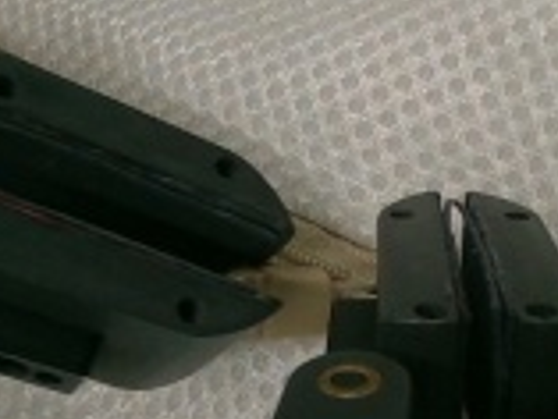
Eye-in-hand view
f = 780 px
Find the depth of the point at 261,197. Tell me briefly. Around 108 mm.
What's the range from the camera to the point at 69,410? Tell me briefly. Close to 128 mm.
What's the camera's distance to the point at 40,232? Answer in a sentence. It's roughly 93 mm from the lens.
